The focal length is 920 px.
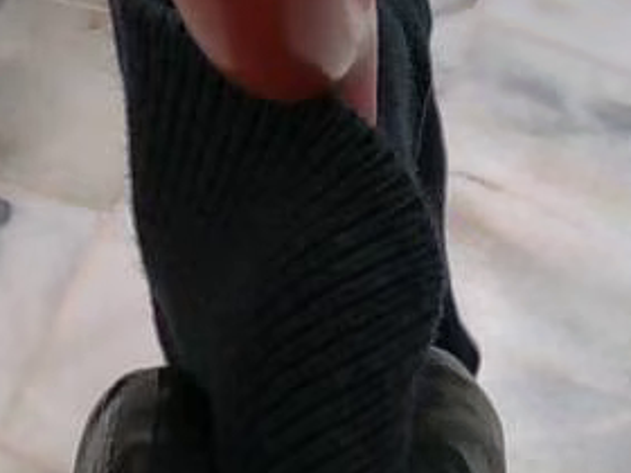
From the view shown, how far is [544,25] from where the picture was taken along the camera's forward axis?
1085mm

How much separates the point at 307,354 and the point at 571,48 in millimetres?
1058

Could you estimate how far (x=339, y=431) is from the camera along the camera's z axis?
0.06 meters

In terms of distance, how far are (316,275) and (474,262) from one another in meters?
0.85

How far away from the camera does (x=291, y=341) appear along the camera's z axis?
60 millimetres

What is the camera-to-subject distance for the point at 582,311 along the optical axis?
0.86 m

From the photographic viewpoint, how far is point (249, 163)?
66 mm

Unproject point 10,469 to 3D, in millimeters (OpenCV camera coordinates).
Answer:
(-276, 210, 780)

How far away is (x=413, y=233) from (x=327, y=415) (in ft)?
0.04

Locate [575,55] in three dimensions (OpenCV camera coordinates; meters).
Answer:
(0.278, -0.193, 1.052)

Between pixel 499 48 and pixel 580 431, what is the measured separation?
18.33 inches

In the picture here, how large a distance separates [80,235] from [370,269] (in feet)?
2.99

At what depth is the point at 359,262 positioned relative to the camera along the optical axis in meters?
0.06

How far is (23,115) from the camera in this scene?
41.55 inches

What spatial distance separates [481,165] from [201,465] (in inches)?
36.42

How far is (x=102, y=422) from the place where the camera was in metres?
0.07

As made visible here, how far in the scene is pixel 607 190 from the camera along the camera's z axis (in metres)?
0.94

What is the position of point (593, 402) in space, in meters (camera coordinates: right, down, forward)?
(0.240, 0.145, 0.806)
